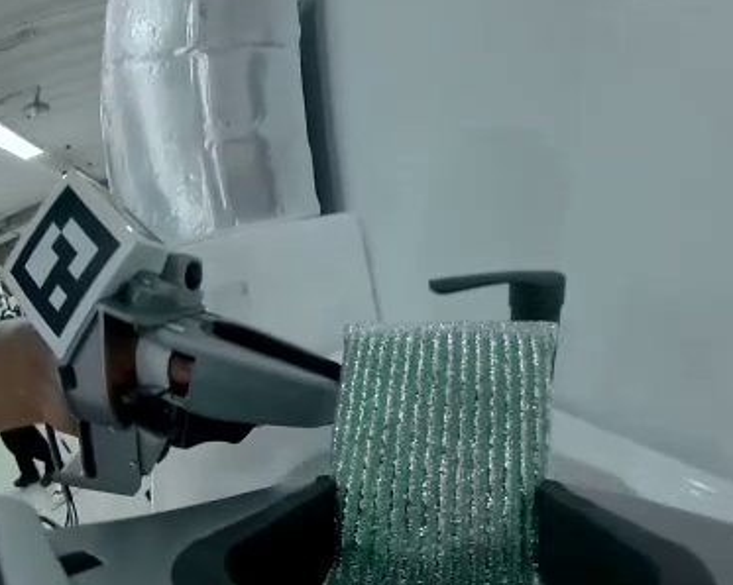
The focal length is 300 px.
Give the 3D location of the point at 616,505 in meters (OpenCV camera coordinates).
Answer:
(0.055, 0.048, 0.041)

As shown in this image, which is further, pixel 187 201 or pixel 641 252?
pixel 187 201

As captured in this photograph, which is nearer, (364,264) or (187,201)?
(187,201)

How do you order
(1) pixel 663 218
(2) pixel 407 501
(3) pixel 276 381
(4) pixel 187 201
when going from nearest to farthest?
(2) pixel 407 501 < (3) pixel 276 381 < (1) pixel 663 218 < (4) pixel 187 201

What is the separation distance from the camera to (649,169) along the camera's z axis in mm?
173

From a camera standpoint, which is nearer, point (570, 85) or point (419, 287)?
point (570, 85)

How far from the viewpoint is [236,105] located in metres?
0.477

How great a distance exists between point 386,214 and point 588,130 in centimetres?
33.6

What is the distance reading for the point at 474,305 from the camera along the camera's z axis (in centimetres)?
37.7

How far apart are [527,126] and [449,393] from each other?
1.010ft

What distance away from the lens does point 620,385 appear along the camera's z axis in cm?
21.7

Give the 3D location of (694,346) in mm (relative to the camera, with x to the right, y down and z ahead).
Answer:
(269, 36, 151)

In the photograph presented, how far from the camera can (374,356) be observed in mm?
102

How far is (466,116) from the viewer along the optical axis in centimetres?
32.8

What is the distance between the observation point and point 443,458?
0.079m

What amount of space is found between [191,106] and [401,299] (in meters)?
0.488

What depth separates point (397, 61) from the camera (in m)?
0.399

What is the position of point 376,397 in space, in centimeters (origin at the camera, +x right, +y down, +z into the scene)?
(0.3, 3.5, 9.5)

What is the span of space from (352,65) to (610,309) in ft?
1.851

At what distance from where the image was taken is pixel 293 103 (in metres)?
0.522

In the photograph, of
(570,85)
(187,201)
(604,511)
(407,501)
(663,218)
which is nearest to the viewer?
(604,511)

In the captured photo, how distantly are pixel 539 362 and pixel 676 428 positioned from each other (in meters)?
0.262

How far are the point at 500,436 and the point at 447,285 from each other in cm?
11.8
